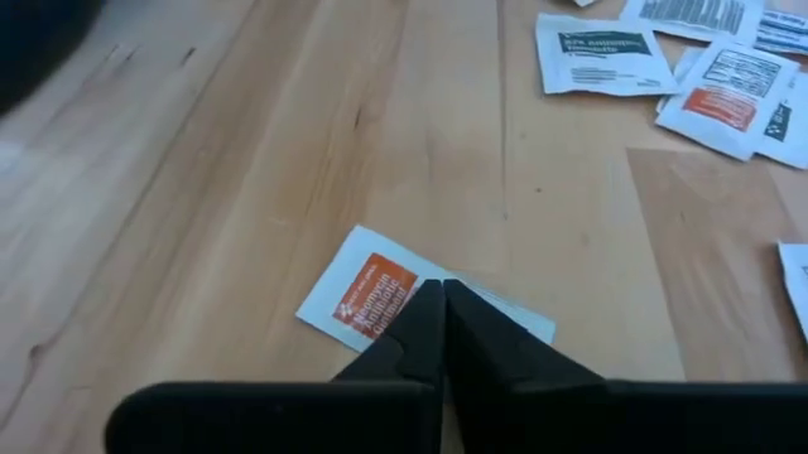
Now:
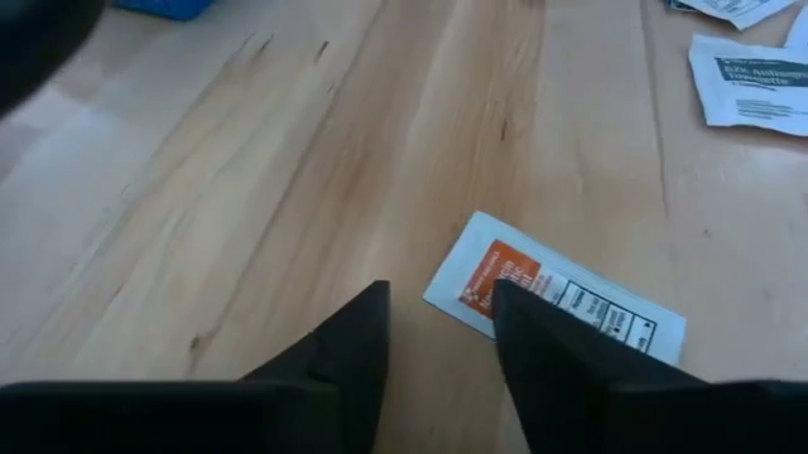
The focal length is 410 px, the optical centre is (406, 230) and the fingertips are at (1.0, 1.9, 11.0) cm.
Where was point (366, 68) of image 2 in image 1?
[231, 70]
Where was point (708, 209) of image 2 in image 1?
[540, 169]
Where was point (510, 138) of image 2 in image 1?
[364, 125]
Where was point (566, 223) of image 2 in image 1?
[406, 202]
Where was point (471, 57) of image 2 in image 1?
[332, 51]
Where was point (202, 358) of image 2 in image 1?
[41, 366]
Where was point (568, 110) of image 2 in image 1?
[421, 92]
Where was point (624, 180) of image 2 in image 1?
[467, 153]
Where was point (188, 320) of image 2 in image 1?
[28, 330]
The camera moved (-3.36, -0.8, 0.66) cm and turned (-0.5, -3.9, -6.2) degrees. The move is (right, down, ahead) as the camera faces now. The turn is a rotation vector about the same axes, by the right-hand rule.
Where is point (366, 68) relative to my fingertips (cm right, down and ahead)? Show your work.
Match in image 1: (231, 70)
Lens distortion: small
Without the rotation = (231, 70) rotated by (0.5, 3.9, 6.2) degrees = (280, 54)
Disparity in x = 280 - 366 = -86 px
Pixels from centre = 280 - 406 = -126 px
Depth = (focal length * move right - pixels from centre * move ahead) / disparity = (410 * (-3.36) - (-126) * 0.66) / (-86) = (-1377.6 - (-83.16)) / (-86) = -1294.44 / (-86) = 15.1 cm
Right of the camera = (x - centre x) * depth / focal length = (366 - 406) * 15.1 / 410 = -1.5 cm
Down from the camera = (y - centre y) * depth / focal length = (68 - 230) * 15.1 / 410 = -6.0 cm
Offset = (right, down, depth) - fingertips = (-1.5, -6.0, 15.1) - (1.0, 1.9, 11.0) = (-2.5, -7.9, 4.1) cm
Would the fingertips close on that exact spot? no
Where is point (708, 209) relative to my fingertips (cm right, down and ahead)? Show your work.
Match in image 1: (540, 169)
Lens distortion: small
Without the rotation = (540, 169) rotated by (0.5, 3.9, 6.2) degrees = (578, 181)
Disparity in x = 578 - 708 = -130 px
Pixels from centre = 578 - 406 = 172 px
Depth = (focal length * move right - pixels from centre * move ahead) / disparity = (410 * (-3.36) - 172 * 0.66) / (-130) = (-1377.6 - 113.52) / (-130) = -1491.12 / (-130) = 11.5 cm
Right of the camera = (x - centre x) * depth / focal length = (708 - 406) * 11.5 / 410 = 8.5 cm
Down from the camera = (y - centre y) * depth / focal length = (209 - 230) * 11.5 / 410 = -0.6 cm
Offset = (right, down, depth) - fingertips = (8.5, -0.6, 11.5) - (1.0, 1.9, 11.0) = (7.5, -2.5, 0.5) cm
Would the fingertips close on that exact spot? no
